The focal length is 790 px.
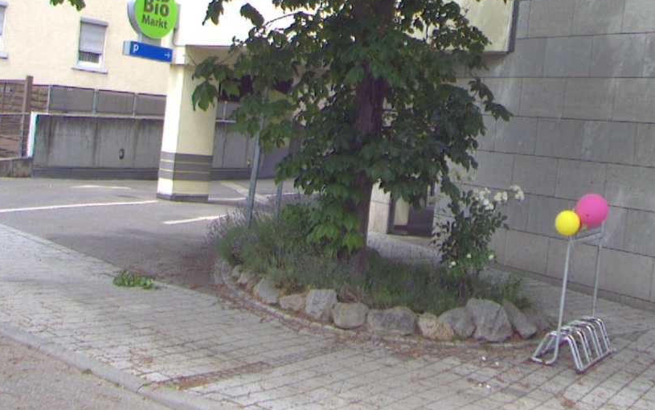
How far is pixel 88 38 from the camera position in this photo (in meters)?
27.4

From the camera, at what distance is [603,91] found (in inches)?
385

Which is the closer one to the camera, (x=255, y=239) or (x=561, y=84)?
(x=255, y=239)

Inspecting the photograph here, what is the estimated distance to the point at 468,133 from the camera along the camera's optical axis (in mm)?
6813

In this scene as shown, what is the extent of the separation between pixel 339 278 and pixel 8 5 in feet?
72.3

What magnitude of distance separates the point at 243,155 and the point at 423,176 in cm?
1853

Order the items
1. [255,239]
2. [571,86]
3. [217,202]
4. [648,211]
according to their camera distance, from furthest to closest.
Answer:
[217,202]
[571,86]
[648,211]
[255,239]

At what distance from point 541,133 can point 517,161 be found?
0.55 metres

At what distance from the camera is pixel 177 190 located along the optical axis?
51.0 feet

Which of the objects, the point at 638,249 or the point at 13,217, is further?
the point at 13,217

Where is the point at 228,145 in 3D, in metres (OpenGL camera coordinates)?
(-3.00, 1.75, -24.04)

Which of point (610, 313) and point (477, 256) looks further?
point (610, 313)

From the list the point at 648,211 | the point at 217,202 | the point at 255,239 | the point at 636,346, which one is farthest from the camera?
the point at 217,202

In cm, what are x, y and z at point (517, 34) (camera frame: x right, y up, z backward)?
(266, 230, -1094)

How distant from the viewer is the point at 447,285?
27.5 ft

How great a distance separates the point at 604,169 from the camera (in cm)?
977

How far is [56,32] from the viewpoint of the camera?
26.6 meters

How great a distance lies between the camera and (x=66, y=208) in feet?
40.2

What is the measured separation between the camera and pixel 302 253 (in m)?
8.51

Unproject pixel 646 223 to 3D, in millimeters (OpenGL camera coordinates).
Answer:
(3762, -197, -9310)

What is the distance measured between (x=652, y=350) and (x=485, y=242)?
71.7 inches

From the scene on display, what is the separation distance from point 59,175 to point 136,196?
229 cm

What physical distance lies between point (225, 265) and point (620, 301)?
15.5 feet
